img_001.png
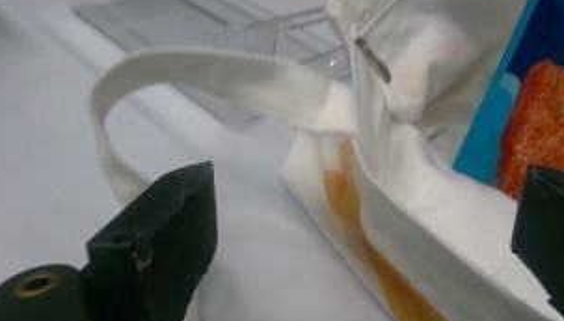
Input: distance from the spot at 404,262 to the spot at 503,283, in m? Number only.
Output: 0.050
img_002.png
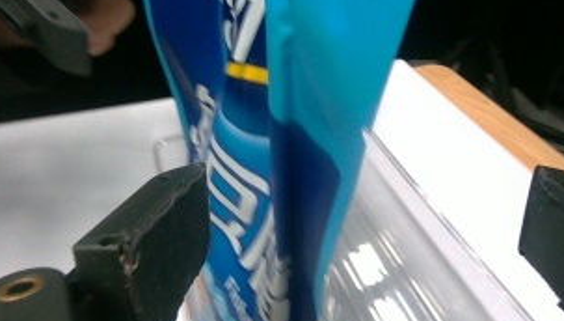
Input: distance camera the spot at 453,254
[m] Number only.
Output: 0.307
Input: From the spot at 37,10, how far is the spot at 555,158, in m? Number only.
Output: 0.470
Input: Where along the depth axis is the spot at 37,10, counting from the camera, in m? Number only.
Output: 0.176
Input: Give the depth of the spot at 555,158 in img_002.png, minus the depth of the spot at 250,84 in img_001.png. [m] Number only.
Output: 0.257
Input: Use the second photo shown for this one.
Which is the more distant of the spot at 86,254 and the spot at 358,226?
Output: spot at 358,226
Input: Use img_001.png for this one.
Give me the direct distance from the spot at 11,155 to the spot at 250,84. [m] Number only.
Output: 0.188
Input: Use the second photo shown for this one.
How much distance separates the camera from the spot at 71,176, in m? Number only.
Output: 0.397
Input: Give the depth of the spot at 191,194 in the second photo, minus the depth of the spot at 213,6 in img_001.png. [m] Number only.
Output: -0.398
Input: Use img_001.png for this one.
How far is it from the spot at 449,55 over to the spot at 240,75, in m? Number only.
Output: 0.181
